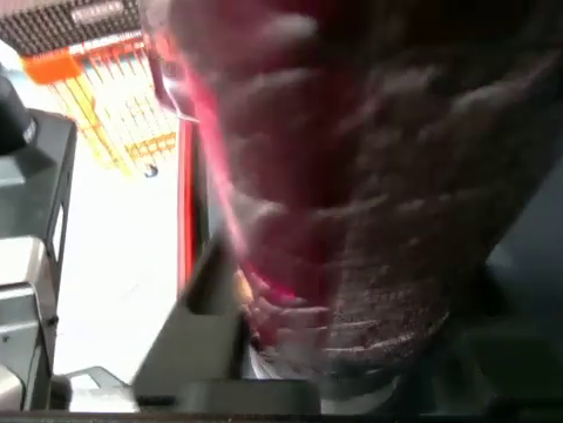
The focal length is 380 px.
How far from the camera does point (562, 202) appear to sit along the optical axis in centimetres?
20.2

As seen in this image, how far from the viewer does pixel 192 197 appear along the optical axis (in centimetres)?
22.6

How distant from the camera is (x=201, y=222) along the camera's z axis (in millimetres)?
214

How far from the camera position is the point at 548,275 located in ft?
0.602

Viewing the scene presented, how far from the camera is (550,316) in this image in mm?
173

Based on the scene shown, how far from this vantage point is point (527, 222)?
201mm
